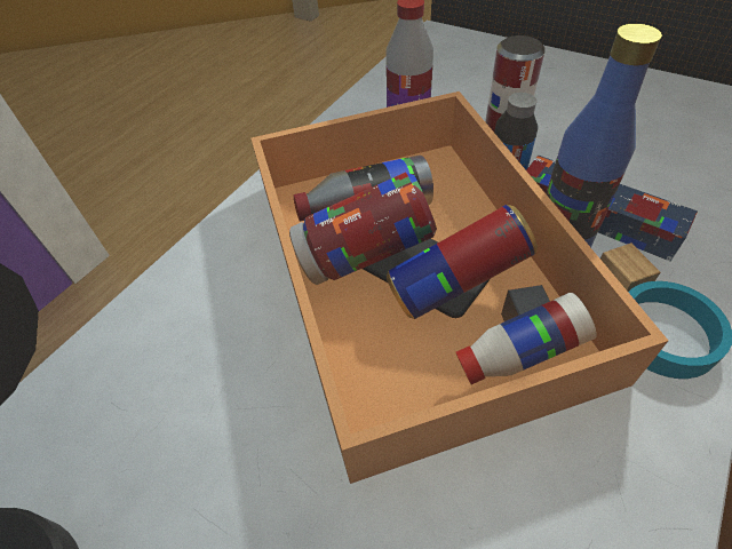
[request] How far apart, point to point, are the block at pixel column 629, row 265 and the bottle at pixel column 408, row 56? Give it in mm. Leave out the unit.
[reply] 331
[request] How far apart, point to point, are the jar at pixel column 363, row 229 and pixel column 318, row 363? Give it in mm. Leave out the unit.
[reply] 143
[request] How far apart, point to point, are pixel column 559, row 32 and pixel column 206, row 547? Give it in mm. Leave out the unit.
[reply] 888
